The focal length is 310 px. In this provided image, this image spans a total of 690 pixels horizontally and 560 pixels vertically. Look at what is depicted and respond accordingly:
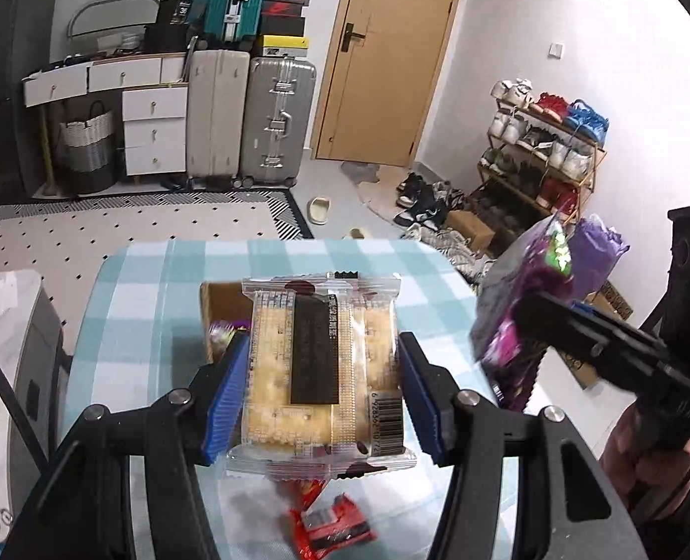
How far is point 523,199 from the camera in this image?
59.47 inches

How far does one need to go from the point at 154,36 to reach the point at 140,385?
1.71 meters

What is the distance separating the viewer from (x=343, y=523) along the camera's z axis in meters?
0.23

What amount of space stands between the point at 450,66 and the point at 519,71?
2.908ft

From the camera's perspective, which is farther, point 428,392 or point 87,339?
point 87,339

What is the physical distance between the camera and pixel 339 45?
1.86 meters

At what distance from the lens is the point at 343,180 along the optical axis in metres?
2.18

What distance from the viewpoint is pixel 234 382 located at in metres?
0.08

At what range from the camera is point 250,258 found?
53.2 centimetres

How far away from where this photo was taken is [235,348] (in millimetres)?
96

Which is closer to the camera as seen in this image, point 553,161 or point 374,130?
point 553,161

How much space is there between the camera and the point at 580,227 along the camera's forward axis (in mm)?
1218

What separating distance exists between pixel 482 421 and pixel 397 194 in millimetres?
2306

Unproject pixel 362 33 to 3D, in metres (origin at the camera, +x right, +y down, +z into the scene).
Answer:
(0.168, -1.919, 1.845)

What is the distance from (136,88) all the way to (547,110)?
216.1 centimetres

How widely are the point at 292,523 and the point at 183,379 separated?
0.21m

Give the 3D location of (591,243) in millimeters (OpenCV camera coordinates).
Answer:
(1197, -149, 1127)

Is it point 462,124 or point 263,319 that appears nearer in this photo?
point 263,319

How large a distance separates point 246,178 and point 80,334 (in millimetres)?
1571

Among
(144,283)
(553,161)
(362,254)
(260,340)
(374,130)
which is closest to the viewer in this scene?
(260,340)

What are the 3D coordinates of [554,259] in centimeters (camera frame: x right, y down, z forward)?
(8.6, -0.7, 10.5)

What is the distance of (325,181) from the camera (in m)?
2.10

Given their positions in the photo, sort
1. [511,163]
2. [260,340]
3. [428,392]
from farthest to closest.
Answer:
[511,163] > [260,340] > [428,392]
